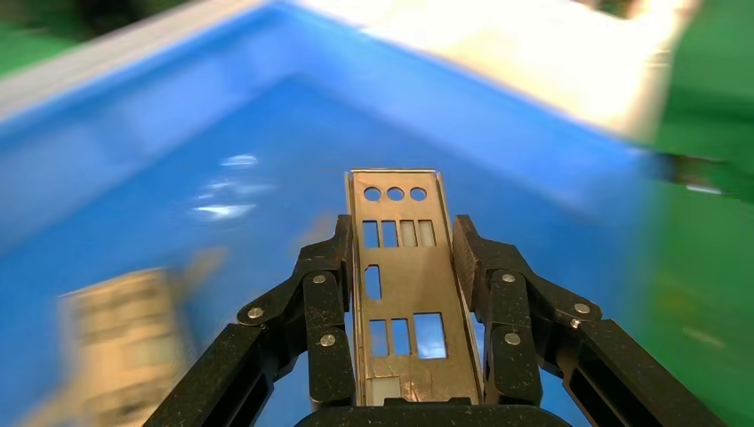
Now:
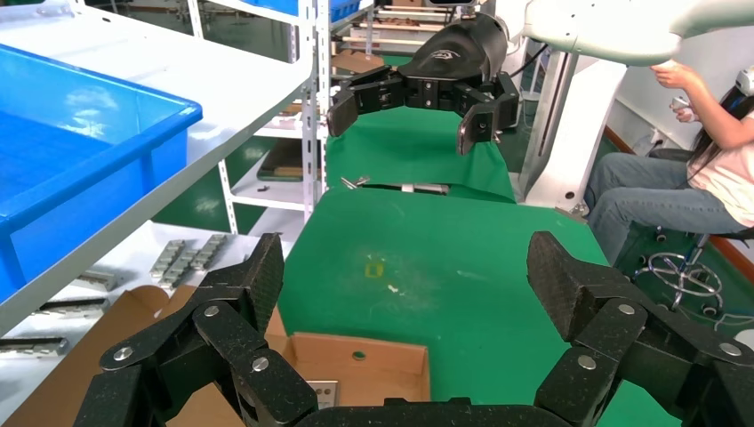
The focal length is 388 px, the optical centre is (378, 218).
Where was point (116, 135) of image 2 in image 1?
[494, 159]
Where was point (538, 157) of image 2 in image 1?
out of view
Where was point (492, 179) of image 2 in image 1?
out of view
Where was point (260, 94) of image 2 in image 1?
[607, 81]
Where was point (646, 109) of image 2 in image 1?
out of view
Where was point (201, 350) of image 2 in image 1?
on the gripper
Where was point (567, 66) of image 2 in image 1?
out of view
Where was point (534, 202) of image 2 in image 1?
out of view
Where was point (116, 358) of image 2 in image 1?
on the gripper
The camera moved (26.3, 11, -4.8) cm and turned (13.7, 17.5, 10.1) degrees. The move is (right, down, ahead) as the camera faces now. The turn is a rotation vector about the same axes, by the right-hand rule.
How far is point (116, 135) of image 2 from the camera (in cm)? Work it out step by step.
Same point in image 1: (494, 159)
Lens distortion: small
Corrected for the turn = (494, 159) rotated by (-13.7, -17.5, -10.1) degrees = (368, 245)
Parallax in x = 368 - 116 = 252 px
Pixels from centre = 368 - 378 = -10 px
Depth = (focal length · move right - pixels from centre · move ahead) / parallax = (388 · 26.3 - (-10) · (-4.8)) / 252 = (10204.4 - 48) / 252 = 10156.4 / 252 = 40.3 cm
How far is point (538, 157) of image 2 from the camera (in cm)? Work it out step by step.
Same point in image 1: out of view, so can't triangulate
Depth ≈ 187.0 cm
